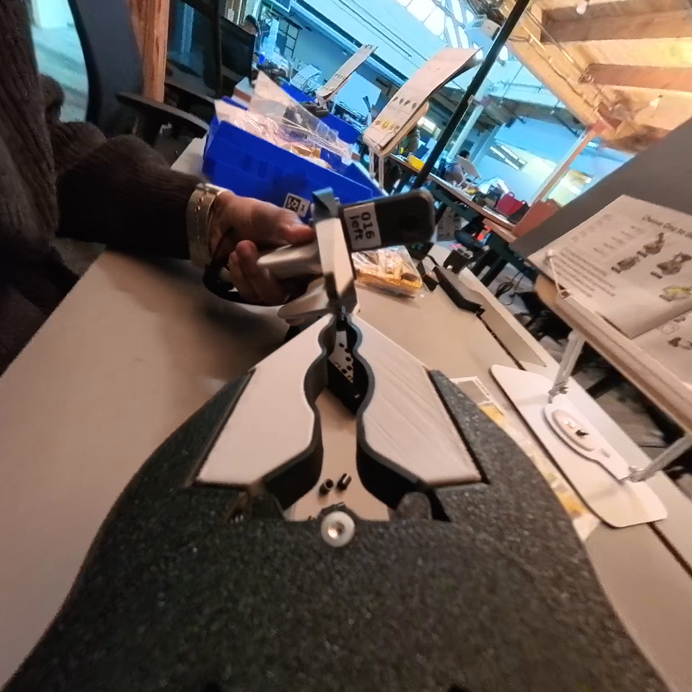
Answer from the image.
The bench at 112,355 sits 19.9 centimeters from the camera.
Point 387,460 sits 6.9 centimeters from the camera.
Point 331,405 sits 25.4 centimeters from the camera.
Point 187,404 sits 19.8 centimeters from the camera.
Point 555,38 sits 458.0 centimeters from the camera.
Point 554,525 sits 5.7 centimeters from the camera.
